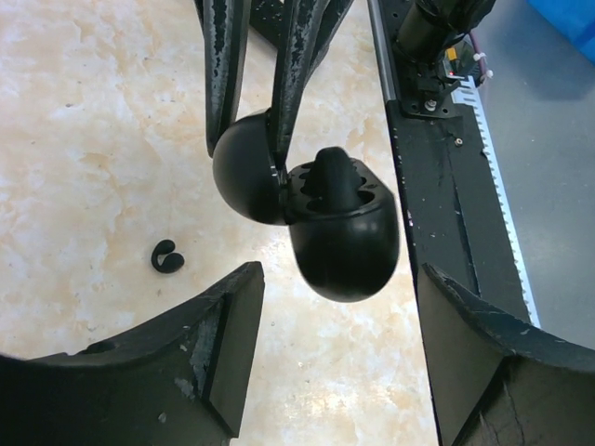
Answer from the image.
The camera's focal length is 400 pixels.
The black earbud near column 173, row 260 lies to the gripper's left.
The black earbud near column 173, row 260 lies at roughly 31.3 cm from the camera.
